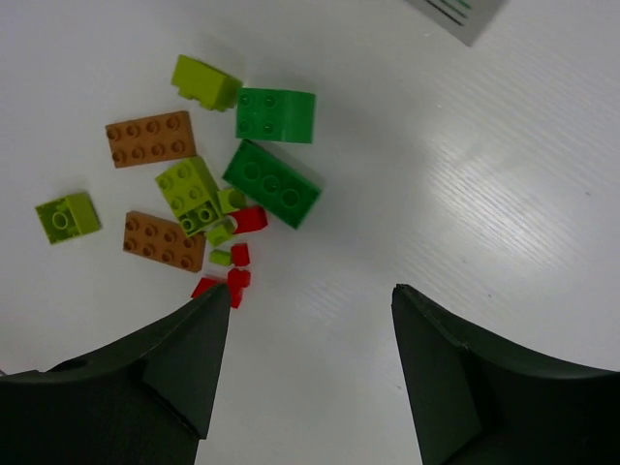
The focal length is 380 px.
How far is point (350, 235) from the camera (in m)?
0.267
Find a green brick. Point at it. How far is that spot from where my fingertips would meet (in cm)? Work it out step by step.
Where the fingertips would meet: pixel (309, 292), depth ≈ 14.9 cm
Green brick: pixel (255, 171), depth ≈ 26.1 cm
Forward = object depth - fingertip depth = 26.1 - 14.9 = 11.2 cm
Right of the fingertips ≈ -3.9 cm
Down from the fingertips ≈ -6.6 cm
Straight-line distance = √(forward² + right² + down²) = √(11.2² + (-3.9)² + (-6.6)²) = 13.6 cm
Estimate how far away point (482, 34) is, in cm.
22.2
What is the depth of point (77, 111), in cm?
28.6
